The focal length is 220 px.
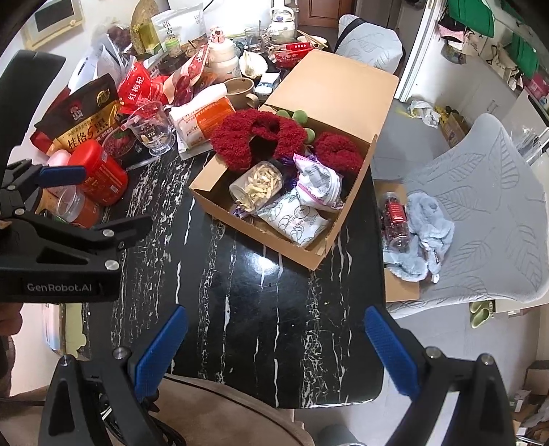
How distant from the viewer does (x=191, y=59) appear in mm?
382

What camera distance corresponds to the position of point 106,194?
0.400 meters

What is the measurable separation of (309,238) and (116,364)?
31.0 centimetres

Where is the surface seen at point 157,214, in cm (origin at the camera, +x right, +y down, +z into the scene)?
(-25.0, -2.1, 42.8)

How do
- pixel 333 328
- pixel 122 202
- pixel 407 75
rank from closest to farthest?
pixel 333 328
pixel 122 202
pixel 407 75

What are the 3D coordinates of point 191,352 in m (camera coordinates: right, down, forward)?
(-0.153, 0.235, 0.336)

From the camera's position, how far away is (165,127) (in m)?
0.439

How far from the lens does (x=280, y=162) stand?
1.174ft

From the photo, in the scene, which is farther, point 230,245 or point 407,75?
point 407,75

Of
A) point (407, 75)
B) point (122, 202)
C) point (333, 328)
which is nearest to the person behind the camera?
point (333, 328)

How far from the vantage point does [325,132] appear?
1.229ft

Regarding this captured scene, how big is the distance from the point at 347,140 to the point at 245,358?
0.418m

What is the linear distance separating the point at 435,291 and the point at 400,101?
73.11 inches

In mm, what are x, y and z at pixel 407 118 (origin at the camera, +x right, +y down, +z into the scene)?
(1110, -903, 1478)

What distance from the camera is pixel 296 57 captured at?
1.715 ft

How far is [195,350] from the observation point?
33.6cm

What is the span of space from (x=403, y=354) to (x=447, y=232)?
0.494 metres

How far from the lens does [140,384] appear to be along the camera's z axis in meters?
0.055

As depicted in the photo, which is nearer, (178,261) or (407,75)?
(178,261)

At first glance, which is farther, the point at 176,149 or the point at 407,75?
the point at 407,75

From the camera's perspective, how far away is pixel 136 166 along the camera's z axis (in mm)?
474

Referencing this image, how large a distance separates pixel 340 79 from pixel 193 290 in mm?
505

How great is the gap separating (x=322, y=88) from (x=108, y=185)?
497mm
